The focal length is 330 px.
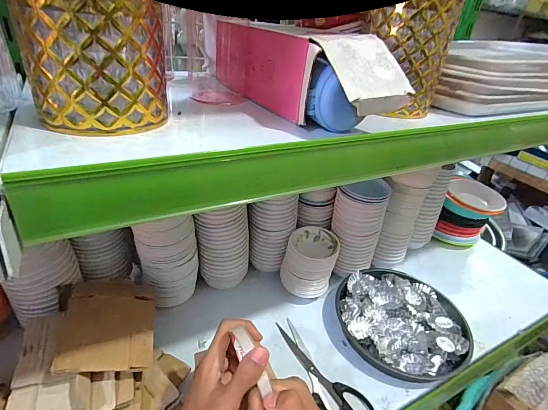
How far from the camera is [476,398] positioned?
0.55 m

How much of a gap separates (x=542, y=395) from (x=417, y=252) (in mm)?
329

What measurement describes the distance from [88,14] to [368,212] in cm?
47.9

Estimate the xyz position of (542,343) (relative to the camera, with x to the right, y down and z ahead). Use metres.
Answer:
(0.574, 0.296, 0.705)

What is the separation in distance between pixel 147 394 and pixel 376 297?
385mm

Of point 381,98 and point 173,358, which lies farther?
point 173,358

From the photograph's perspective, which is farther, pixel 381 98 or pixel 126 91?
pixel 381 98

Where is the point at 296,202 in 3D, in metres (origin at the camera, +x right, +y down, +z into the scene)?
(0.039, -0.004, 0.586)

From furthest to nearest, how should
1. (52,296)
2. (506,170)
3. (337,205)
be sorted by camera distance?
(506,170) → (337,205) → (52,296)

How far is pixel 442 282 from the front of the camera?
724 millimetres

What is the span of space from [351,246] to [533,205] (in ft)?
6.79

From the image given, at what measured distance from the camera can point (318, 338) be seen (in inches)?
21.22

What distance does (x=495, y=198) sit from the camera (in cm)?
74.1

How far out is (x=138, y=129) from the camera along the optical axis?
26.0cm

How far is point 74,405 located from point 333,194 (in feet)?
1.52

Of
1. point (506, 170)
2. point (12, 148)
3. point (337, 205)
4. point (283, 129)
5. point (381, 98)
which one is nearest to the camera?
point (12, 148)

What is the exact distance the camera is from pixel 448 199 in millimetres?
741

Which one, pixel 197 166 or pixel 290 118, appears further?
pixel 290 118

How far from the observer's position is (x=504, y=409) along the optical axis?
1.739ft

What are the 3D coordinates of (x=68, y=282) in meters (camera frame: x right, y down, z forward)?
(-0.288, 0.109, 0.462)

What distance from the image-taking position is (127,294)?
444 mm

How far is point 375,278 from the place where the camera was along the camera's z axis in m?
0.62

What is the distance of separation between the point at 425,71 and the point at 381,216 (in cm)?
28.6
